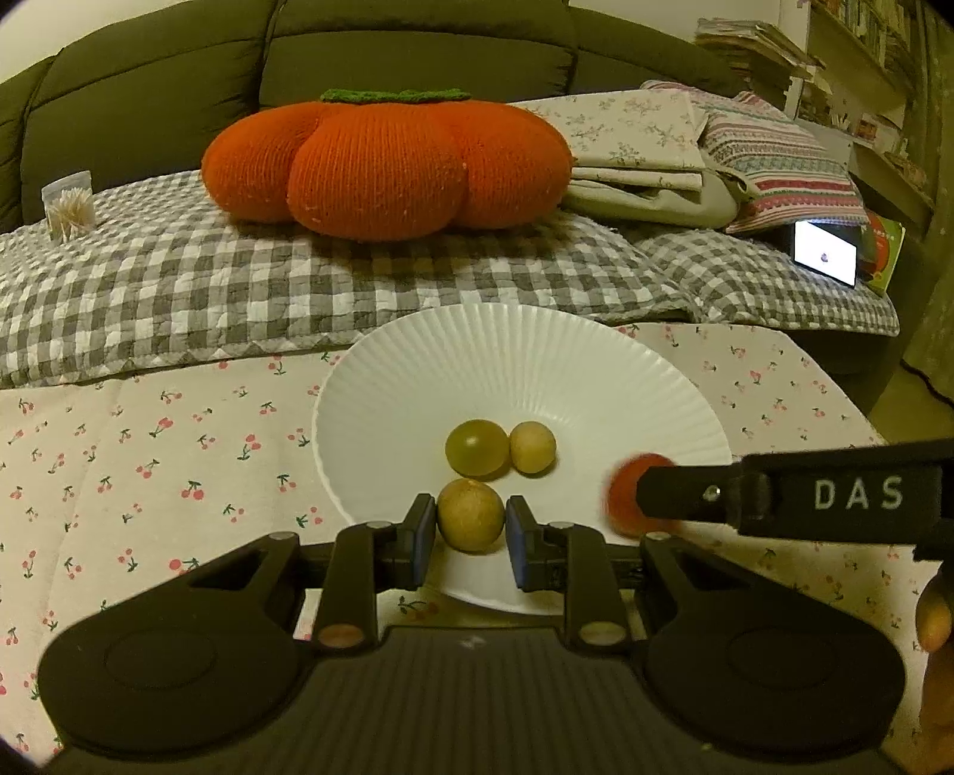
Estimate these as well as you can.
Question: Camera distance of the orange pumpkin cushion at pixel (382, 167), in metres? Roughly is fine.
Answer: I'd say 0.27 metres.

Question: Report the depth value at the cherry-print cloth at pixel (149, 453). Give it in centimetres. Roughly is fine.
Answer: I'd say 21 centimetres.

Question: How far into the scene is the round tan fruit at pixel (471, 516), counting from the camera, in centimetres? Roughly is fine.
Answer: 15 centimetres.

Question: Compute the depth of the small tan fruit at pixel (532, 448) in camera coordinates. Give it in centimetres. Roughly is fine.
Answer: I'd say 22 centimetres.

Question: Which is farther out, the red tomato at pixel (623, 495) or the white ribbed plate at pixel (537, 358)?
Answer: That's the white ribbed plate.

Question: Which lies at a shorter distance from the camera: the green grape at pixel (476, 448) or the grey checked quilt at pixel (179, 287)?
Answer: The green grape is closer.

